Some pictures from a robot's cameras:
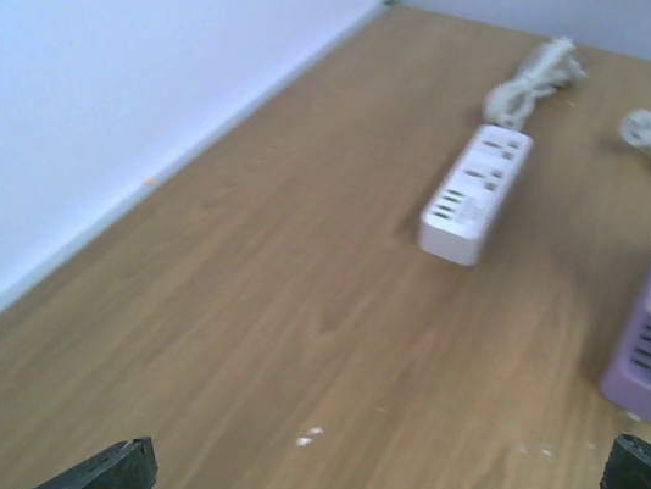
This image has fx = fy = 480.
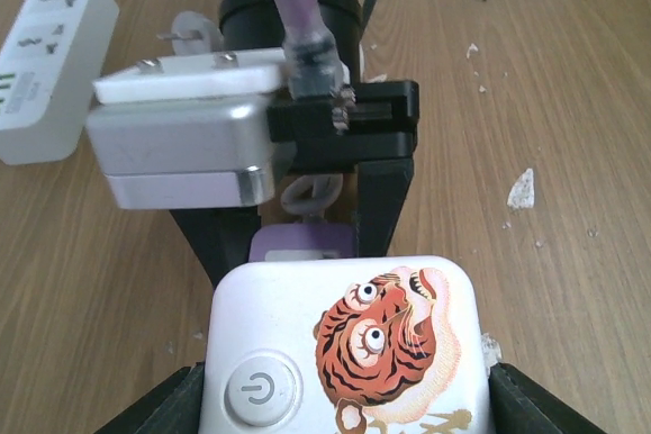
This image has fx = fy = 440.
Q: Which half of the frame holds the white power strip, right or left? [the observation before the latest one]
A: right
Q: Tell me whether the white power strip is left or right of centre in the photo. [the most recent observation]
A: left
